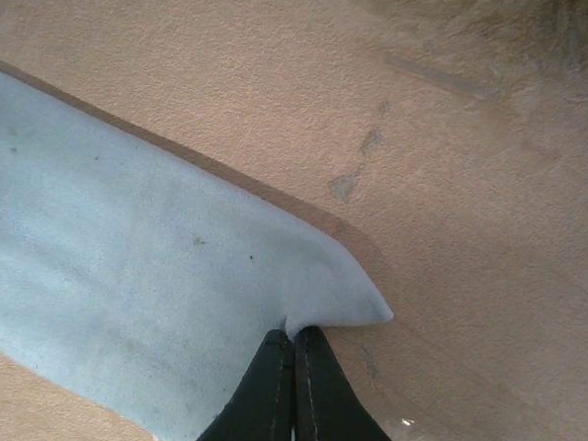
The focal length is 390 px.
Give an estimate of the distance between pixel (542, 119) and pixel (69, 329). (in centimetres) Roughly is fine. 13
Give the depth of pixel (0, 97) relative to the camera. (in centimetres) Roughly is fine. 10
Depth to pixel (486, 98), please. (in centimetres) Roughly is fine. 9
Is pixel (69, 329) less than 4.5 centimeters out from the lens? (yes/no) No.
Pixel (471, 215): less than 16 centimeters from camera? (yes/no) Yes.
